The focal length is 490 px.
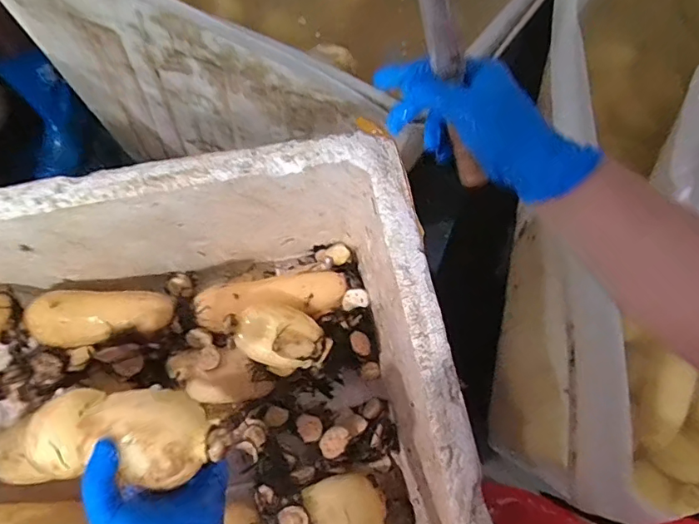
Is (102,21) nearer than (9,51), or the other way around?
(102,21)

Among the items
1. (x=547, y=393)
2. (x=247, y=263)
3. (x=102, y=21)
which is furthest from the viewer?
(x=547, y=393)

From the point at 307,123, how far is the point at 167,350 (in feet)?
1.408

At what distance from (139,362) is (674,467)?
2.790 feet

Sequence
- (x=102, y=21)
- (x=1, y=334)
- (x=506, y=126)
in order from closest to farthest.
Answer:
(x=506, y=126) → (x=1, y=334) → (x=102, y=21)

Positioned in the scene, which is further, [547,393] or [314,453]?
[547,393]

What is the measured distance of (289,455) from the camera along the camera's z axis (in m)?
0.610

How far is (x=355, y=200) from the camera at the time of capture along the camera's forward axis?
20.67 inches

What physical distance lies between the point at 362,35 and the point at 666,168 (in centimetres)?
66.5

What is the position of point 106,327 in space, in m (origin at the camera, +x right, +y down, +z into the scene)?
(-0.283, 0.076, 0.569)

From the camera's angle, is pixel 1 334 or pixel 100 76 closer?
pixel 1 334

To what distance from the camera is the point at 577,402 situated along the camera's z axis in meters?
0.599

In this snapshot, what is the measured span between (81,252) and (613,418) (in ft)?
2.098

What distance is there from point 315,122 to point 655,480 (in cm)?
81.6

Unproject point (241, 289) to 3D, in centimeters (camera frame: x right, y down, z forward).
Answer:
(-13.5, 3.4, 61.3)

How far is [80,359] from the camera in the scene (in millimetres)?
578

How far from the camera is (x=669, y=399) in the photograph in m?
0.797

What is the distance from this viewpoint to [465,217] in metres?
1.236

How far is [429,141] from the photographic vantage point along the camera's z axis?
0.409 meters

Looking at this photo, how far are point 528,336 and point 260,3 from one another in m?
0.840

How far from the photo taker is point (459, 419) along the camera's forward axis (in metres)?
0.393

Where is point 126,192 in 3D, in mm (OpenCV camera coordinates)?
(-195, -61, 429)

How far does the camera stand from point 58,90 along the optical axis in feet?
4.052
